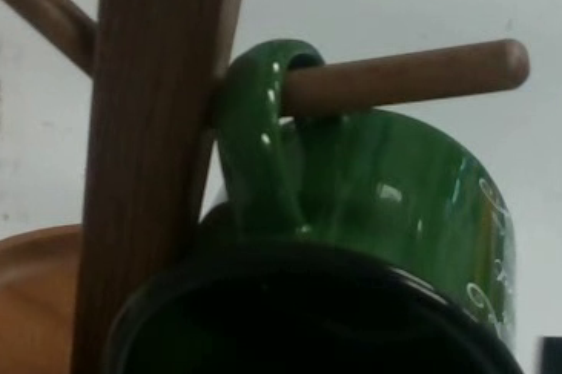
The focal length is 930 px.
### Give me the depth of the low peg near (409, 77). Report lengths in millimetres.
173 mm

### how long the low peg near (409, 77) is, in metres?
0.05 m

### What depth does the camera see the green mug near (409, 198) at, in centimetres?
20 cm

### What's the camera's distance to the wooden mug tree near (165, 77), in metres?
0.18 m

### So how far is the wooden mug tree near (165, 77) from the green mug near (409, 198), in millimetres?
57 mm

